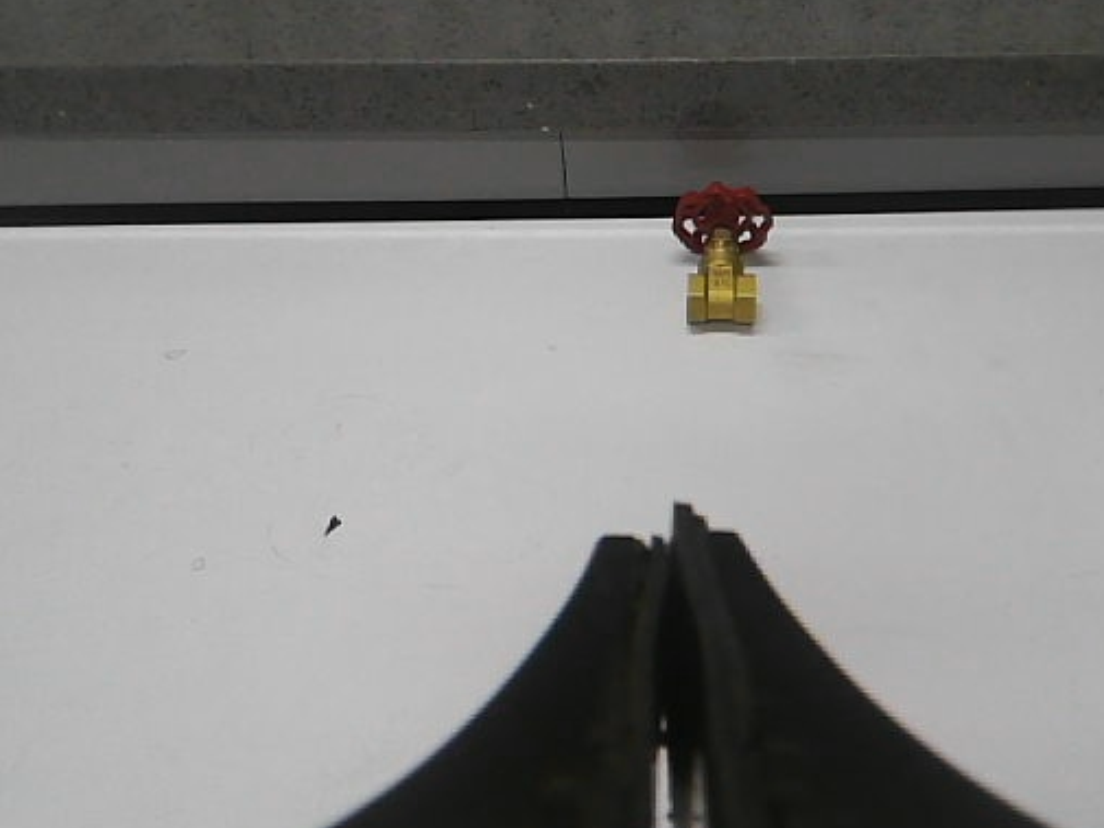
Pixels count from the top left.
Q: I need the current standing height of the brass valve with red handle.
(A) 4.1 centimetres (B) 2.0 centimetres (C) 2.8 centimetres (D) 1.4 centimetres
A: A
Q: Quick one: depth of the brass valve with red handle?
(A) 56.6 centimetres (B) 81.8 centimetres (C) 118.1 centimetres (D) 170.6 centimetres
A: A
